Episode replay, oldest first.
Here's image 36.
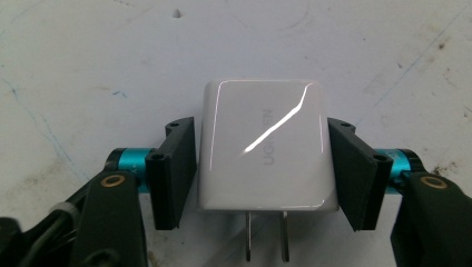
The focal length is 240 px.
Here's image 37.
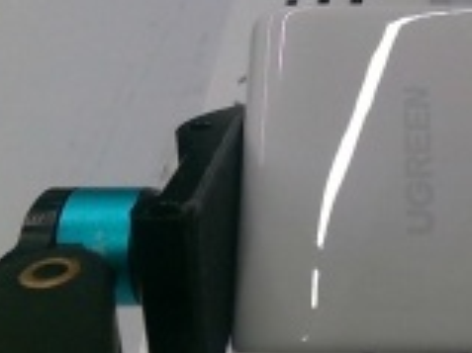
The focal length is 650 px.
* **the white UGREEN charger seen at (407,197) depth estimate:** 9 cm.
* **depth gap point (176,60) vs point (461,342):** 24 cm.
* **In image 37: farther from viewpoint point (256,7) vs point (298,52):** Point (256,7).
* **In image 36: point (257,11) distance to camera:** 14 cm.
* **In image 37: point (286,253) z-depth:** 9 cm.
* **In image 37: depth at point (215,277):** 8 cm.
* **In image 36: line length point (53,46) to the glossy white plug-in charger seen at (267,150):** 13 cm.
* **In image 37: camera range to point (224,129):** 10 cm.
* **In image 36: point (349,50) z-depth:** 13 cm.
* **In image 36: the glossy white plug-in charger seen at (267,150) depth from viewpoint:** 8 cm.
